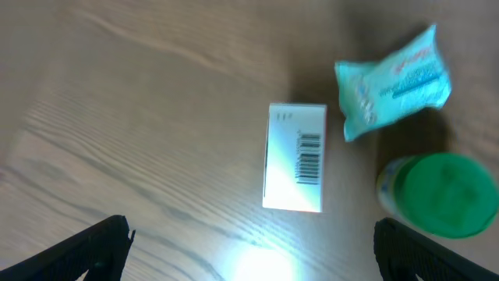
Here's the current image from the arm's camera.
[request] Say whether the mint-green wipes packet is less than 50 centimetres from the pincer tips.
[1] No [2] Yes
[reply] 2
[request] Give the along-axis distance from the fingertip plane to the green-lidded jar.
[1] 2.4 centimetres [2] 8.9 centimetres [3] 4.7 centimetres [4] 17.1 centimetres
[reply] 2
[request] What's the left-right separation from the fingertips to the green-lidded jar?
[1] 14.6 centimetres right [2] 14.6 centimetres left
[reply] 1
